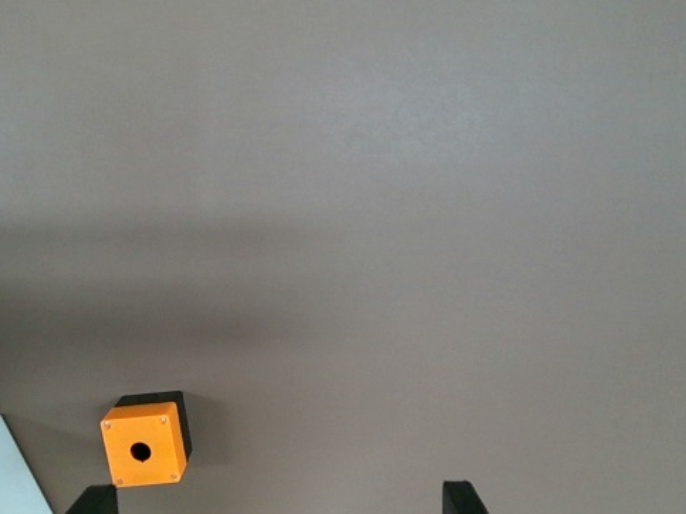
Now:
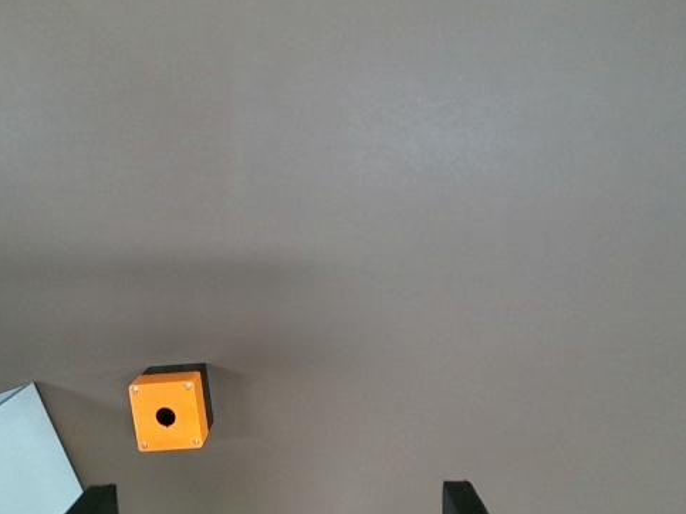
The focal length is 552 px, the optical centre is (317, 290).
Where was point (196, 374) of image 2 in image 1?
[172, 405]
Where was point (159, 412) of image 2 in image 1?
[134, 447]
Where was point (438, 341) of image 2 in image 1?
[422, 363]
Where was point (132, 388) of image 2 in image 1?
[105, 423]
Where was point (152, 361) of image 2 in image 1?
[125, 389]
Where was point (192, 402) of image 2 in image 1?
[168, 436]
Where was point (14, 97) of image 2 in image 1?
out of view
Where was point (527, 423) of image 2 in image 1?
[514, 444]
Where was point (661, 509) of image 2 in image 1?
out of view
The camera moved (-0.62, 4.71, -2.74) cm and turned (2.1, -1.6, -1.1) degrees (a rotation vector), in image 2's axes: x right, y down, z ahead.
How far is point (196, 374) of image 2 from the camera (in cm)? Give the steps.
Same point in image 1: (172, 405)
Lens distortion: small
With the camera's turn undone = (172, 405) rotated by (-2.1, 1.6, 1.1) degrees = (185, 423)
Shift in y = 423 − 374 = 49 px
Pixels from centre = 423 − 290 = 133 px
Depth = (focal length × move down − pixels from centre × move ahead) ÷ shift = (552 × 4.71 − 133 × (-2.74)) ÷ 49 = (2599.92 − (-364.42)) ÷ 49 = 2964.34 ÷ 49 = 60.5 cm
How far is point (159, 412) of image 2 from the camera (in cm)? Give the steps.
Same point in image 1: (134, 447)
Lens distortion: small
With the camera's turn undone = (134, 447) rotated by (-2.1, 1.6, 1.1) degrees = (146, 464)
Shift in y = 464 − 412 = 52 px
Pixels from centre = 464 − 290 = 174 px
Depth = (focal length × move down − pixels from centre × move ahead) ÷ shift = (552 × 4.71 − 174 × (-2.74)) ÷ 52 = (2599.92 − (-476.76)) ÷ 52 = 3076.68 ÷ 52 = 59.2 cm
